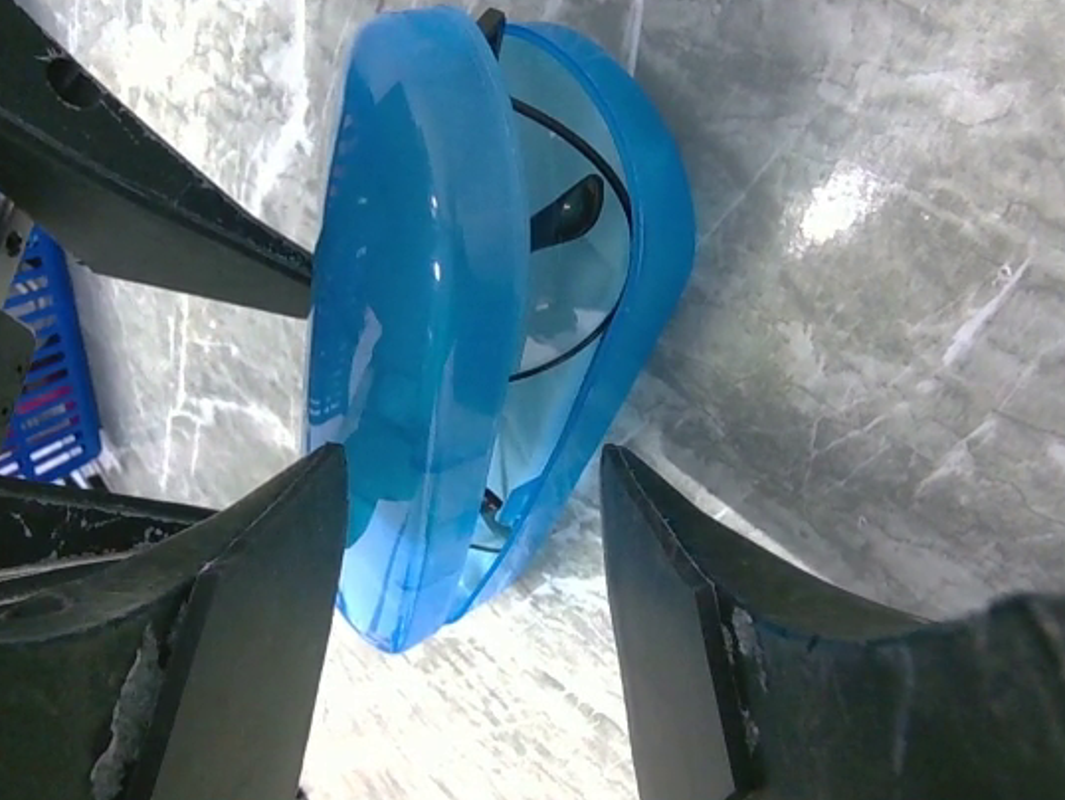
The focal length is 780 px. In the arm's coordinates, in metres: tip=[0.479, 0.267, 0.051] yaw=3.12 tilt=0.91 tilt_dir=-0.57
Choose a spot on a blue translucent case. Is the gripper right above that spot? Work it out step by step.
Blue translucent case: at (478, 359)
Where the gripper would land: (472, 462)
Error right in the image ≈ 0.015 m
Error up in the image ≈ 0.030 m
Image right, in the arm's axes = (cos(yaw), sin(yaw)) = (cos(3.12), sin(3.12)) = (-1.000, 0.022)
Image up, in the arm's axes = (-sin(yaw), cos(yaw)) = (-0.022, -1.000)
Move = error right × image right + error up × image up = 0.015 × (-1.000, 0.022) + 0.030 × (-0.022, -1.000) = (-0.016, -0.030) m
Goal = tip + move = (0.479, 0.267) + (-0.016, -0.030) = (0.463, 0.237) m
Distance to move = √((-0.016)² + (-0.030)²) = 0.034 m
Lined up (within 0.02 m)? 0.034 ≥ 0.02, so no
